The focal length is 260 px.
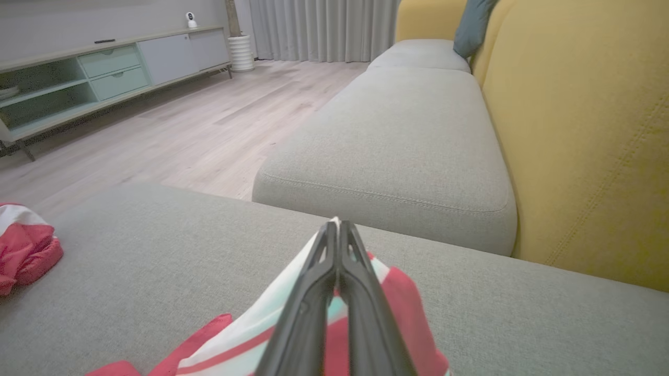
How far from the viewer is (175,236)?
0.36m

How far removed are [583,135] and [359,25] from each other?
11.504 feet

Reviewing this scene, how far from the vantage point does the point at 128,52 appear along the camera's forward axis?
5.990 feet

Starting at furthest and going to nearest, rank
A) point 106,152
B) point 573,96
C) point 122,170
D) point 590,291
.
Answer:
point 106,152 > point 122,170 > point 573,96 > point 590,291

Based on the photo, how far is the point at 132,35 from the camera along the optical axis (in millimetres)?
2134

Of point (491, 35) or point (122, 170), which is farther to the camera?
point (122, 170)

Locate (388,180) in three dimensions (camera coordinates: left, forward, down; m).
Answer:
(-0.105, 0.506, -0.056)

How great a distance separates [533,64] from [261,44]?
13.022 feet

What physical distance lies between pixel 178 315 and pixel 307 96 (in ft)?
7.20

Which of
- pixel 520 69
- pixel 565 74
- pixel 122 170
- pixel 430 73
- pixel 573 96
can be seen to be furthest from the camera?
pixel 122 170

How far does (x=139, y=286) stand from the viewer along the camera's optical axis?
291 millimetres

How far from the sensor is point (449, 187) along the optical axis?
480 millimetres

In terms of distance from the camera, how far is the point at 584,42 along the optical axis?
38.7 centimetres

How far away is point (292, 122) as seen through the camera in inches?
67.72

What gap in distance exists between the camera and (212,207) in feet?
1.40

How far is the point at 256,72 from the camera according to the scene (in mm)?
3085

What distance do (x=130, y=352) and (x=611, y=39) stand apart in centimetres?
67.8

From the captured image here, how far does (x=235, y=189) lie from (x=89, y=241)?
0.80 metres

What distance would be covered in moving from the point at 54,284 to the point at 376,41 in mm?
3699

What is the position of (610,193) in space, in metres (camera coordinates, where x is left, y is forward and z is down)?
(-0.355, 0.315, -0.020)

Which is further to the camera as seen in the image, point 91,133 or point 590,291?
point 91,133

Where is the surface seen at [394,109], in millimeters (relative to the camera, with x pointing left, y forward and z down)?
(-175, 754, -292)

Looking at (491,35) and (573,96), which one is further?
(491,35)
